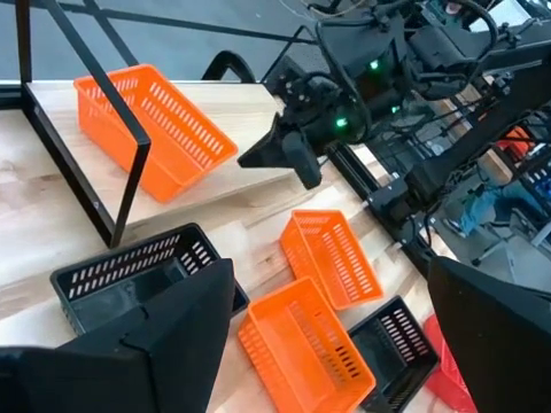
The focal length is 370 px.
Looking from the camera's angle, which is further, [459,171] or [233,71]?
[233,71]

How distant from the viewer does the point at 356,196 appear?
0.779 m

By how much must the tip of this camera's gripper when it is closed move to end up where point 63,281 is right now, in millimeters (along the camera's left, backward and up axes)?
(196, -215, -44)

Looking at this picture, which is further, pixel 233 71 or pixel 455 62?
pixel 233 71

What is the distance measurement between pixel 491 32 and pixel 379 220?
0.430 meters

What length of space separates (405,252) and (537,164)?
178.7 cm

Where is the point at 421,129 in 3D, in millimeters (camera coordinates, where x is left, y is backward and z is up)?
(-1181, -2928, 623)

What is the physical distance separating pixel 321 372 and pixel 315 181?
0.253m

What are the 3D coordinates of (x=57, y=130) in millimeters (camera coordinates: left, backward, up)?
(229, -405, 81)

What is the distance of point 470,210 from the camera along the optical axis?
3055 mm

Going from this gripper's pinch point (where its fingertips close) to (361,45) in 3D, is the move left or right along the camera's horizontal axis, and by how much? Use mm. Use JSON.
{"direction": "right", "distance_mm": 62}

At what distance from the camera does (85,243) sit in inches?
15.69

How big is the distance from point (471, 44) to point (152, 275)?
0.428m

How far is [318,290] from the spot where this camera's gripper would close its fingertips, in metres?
0.369

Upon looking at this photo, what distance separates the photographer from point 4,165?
0.398m

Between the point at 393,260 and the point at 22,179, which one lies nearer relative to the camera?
the point at 22,179

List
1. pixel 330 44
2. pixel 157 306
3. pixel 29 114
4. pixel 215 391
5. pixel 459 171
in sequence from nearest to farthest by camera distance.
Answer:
pixel 157 306 < pixel 330 44 < pixel 215 391 < pixel 29 114 < pixel 459 171

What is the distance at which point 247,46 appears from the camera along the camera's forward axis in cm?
281.5

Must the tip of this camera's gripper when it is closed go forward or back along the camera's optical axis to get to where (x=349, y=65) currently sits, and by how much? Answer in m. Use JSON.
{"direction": "forward", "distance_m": 0.228}

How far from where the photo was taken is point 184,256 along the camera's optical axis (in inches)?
17.11

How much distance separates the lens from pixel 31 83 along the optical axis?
42.4cm

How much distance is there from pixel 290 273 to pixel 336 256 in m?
0.096

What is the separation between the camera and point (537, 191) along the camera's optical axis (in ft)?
7.003

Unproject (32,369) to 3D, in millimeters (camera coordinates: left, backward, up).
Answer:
(24, -39, -17)

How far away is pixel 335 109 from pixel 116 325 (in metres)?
0.363

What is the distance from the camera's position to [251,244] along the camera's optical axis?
0.530 m

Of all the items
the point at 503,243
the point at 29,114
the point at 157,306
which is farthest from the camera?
the point at 503,243
